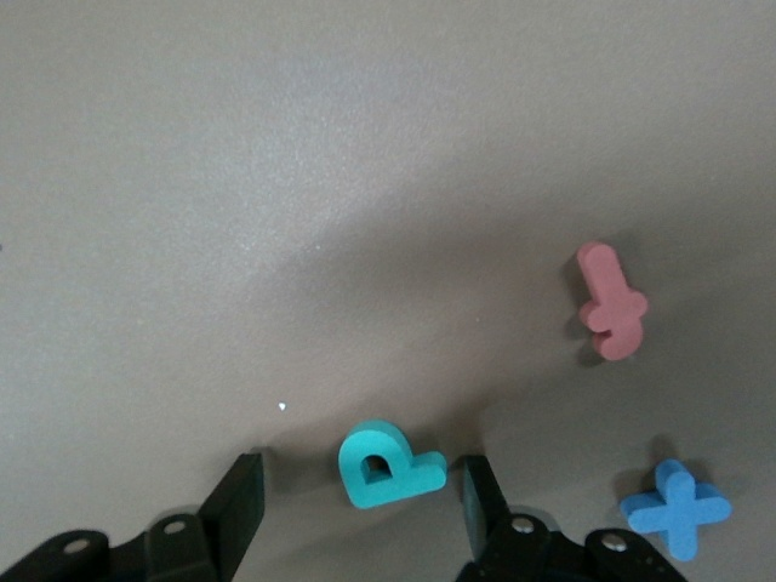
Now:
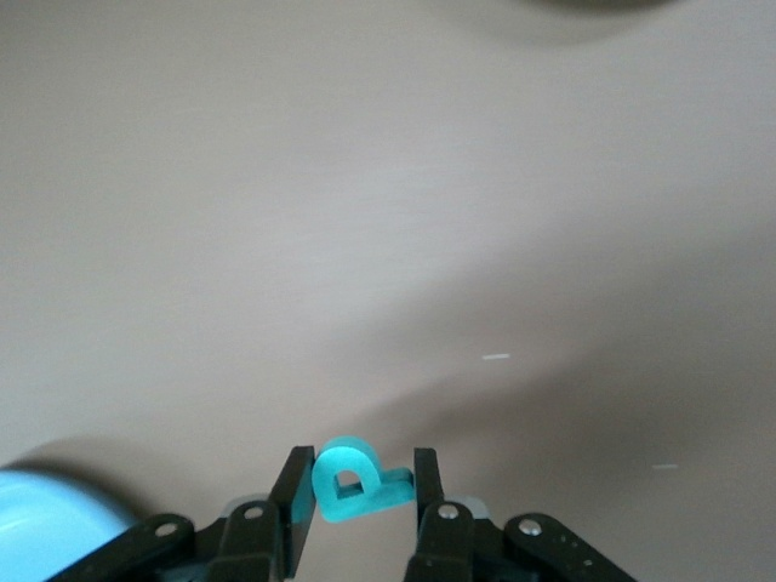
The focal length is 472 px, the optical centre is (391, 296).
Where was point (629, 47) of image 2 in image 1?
out of view
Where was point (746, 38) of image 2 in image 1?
out of view
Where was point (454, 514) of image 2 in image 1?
on the gripper
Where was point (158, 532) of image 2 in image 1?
on the gripper
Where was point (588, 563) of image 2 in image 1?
on the gripper
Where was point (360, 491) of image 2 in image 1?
moved
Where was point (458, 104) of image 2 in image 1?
out of view
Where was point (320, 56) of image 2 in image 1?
out of view
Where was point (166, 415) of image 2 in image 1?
out of view
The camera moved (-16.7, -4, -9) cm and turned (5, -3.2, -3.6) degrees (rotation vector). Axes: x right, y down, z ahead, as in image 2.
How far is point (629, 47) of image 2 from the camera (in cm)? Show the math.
Same point in image 1: out of view, so can't triangulate
Depth ~ 22.9 cm
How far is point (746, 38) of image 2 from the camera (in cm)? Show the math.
Same point in image 1: out of view, so can't triangulate
Depth ~ 22.2 cm
